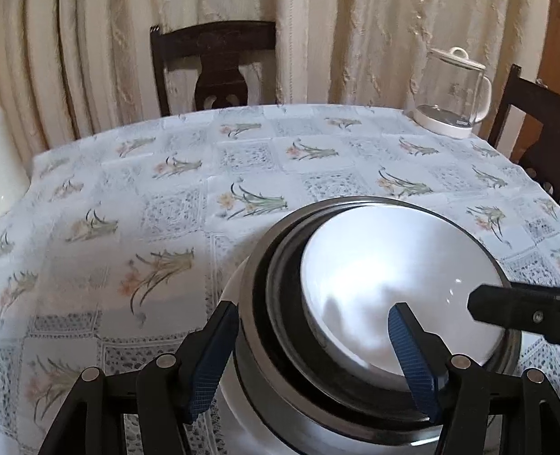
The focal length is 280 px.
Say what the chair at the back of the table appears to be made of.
Dark wood
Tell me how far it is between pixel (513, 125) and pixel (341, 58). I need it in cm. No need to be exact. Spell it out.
eighty-five centimetres
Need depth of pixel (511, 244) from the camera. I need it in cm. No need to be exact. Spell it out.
twenty-six centimetres
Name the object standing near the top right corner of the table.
A clear jug with a white lid
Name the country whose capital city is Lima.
Peru
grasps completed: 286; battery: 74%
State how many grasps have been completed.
286 grasps
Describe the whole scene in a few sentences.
A table covered with a pale floral cloth holds a stack of round dishes, with a white one on top and dark and metallic ones beneath. Black gripper fingers reach in from the bottom and right edges. Dark wooden chairs and light curtains are in the background, and a clear jug stands at the far side of the table.
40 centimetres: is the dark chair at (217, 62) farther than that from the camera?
yes
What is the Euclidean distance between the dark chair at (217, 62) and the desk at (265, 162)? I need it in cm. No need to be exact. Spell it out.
fifty-one centimetres
